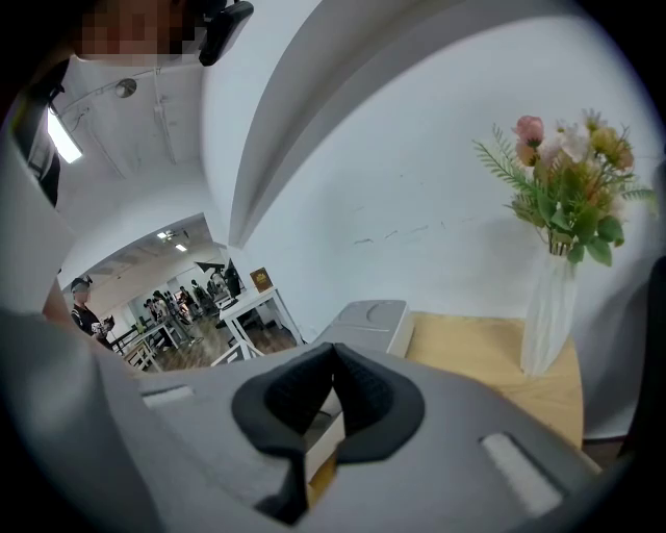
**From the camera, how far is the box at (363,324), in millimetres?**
373 mm

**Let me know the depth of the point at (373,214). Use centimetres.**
43.7 cm

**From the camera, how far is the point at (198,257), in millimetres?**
5004 mm

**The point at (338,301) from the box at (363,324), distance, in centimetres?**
40.4 cm

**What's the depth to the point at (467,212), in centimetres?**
25.8 cm

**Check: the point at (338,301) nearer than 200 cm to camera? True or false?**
True

